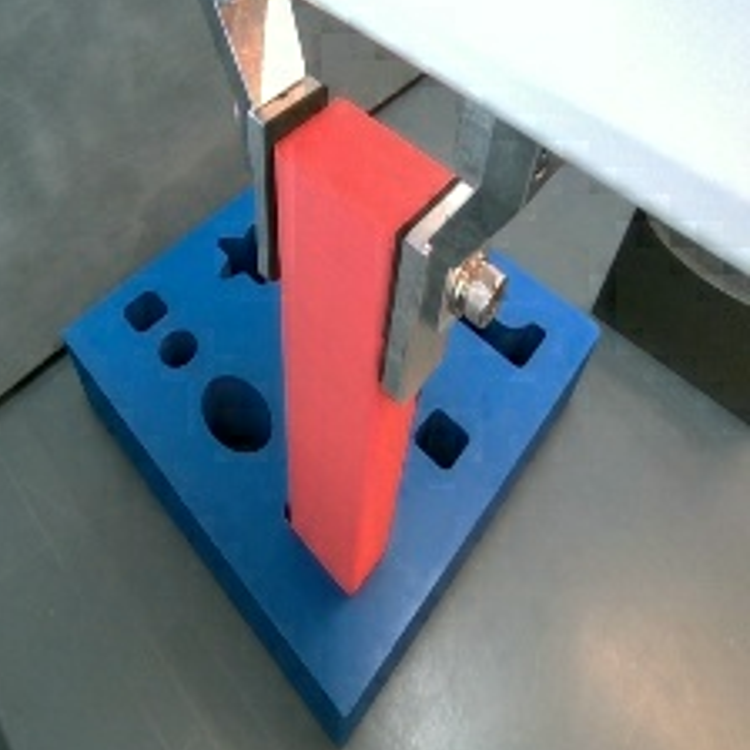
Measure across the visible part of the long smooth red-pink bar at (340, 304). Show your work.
True size ≈ 13.9 cm
Edges: (304, 536), (370, 120)
Size in pixels = √((370 - 304)² + (536 - 120)²) = 421 px
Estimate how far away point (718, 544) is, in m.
0.298
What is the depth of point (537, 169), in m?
0.094
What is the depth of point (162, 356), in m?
0.306
